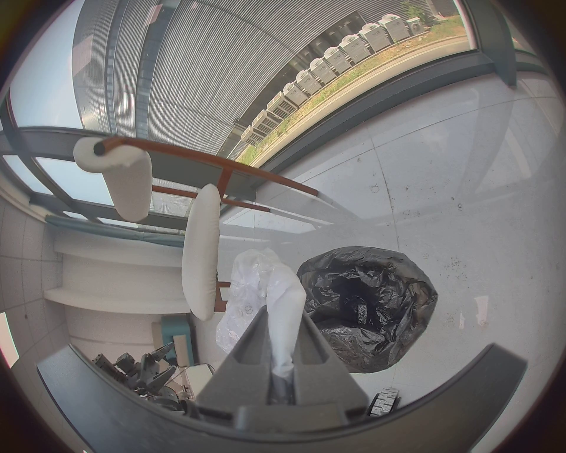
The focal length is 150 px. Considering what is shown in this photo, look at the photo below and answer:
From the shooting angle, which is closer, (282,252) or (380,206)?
(380,206)

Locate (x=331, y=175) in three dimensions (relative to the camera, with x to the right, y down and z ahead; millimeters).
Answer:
(203, -211, 592)

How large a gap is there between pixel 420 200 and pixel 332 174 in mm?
345

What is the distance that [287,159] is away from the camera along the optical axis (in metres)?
0.746

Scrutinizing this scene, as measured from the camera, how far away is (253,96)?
19.14 inches

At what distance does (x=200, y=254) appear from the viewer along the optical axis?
313 mm

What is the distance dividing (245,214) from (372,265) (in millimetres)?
1022

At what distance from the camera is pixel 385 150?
0.426 metres

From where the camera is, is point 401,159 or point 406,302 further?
point 401,159

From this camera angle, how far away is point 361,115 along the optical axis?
0.458 meters

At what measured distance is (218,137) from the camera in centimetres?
68.5

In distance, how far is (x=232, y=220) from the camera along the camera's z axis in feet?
4.329

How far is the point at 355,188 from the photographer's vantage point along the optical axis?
0.509 m

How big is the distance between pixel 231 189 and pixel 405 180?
897mm

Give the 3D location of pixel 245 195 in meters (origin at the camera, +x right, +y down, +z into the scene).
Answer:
(-0.242, -0.210, 0.992)

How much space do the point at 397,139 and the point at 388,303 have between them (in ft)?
1.673

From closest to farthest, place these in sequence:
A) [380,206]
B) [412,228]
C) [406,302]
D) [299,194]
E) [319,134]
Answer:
[406,302], [412,228], [380,206], [319,134], [299,194]

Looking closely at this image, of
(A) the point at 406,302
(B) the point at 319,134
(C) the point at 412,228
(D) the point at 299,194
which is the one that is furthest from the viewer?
(D) the point at 299,194

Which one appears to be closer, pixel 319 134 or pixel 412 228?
pixel 412 228

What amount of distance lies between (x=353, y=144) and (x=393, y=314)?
583 millimetres

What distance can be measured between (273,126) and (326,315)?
0.753 m

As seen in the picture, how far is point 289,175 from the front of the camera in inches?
31.55

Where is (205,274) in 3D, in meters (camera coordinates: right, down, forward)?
(-0.160, 0.097, 0.293)
